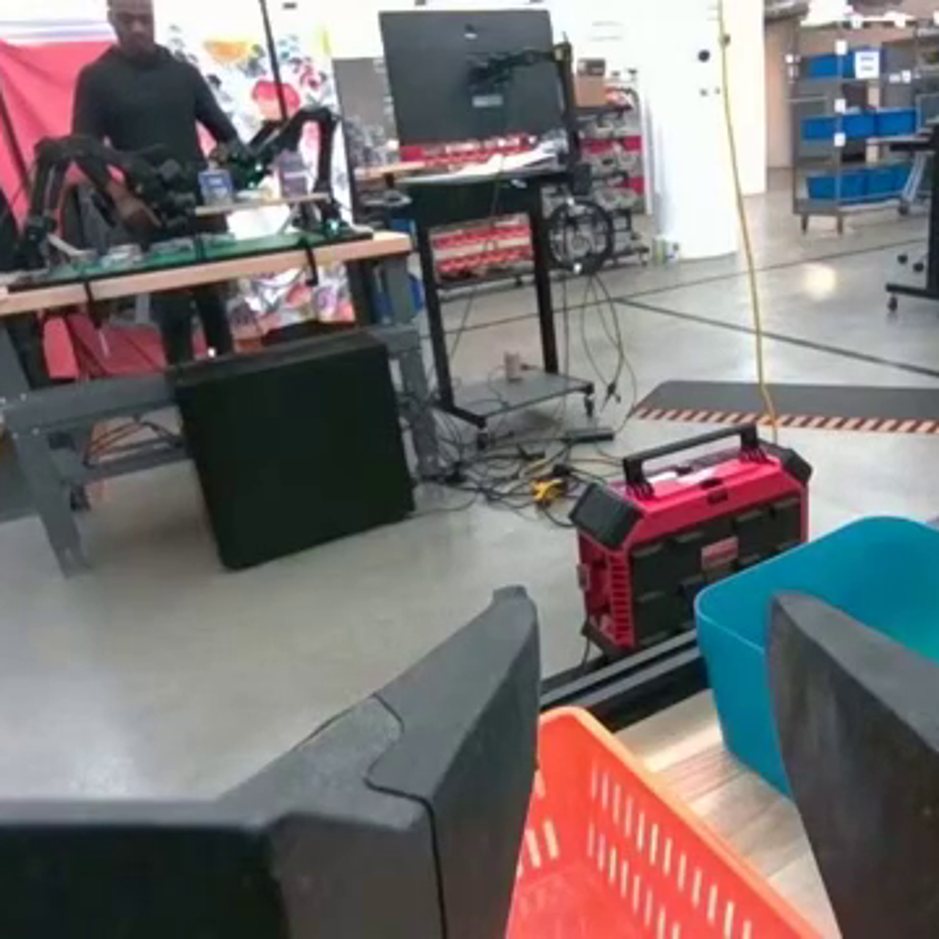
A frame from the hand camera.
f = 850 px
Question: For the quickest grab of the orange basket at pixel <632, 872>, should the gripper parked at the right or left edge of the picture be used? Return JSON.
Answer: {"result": "right"}

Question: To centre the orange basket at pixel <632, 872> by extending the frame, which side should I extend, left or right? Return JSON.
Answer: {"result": "right"}

